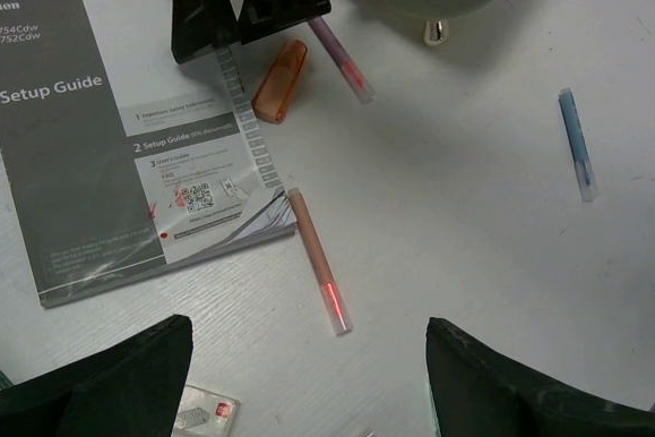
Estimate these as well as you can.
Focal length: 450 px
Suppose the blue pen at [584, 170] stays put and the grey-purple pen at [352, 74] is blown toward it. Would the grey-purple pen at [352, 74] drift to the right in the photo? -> Yes.
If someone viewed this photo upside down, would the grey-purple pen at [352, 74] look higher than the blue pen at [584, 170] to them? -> No.
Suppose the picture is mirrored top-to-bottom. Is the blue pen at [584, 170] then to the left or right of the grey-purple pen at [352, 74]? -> Right.
